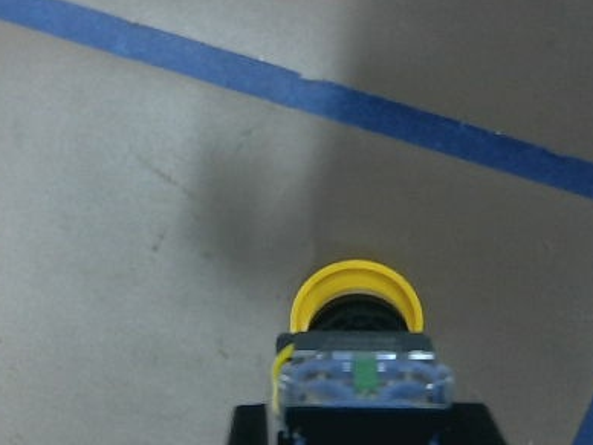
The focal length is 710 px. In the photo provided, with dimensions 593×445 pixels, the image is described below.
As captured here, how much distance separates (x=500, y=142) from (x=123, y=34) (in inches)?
4.28

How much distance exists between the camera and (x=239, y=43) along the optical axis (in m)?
0.191

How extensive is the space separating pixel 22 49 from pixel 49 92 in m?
0.013

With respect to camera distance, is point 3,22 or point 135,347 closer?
point 3,22

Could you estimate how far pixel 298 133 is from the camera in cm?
19.8

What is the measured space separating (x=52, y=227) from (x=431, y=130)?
0.112 m

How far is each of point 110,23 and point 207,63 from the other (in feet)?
0.091

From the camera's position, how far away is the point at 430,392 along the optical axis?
14.5cm

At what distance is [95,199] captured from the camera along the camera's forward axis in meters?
0.204

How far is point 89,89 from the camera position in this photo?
19.5cm

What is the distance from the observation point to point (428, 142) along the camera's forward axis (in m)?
0.199

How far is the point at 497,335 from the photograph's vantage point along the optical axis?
0.708 feet

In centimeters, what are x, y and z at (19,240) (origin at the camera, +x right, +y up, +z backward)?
(-8.1, -0.5, -20.8)

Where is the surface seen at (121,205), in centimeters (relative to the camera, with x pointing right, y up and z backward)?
(-5.0, 0.5, -20.5)

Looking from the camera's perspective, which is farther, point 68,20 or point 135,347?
point 135,347

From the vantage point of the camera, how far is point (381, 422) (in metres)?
0.142

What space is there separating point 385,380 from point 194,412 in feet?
0.308

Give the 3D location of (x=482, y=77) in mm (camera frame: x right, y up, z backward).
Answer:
(51, 40, -193)

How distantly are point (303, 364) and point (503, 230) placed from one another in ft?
0.274

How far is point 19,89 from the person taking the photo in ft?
0.640
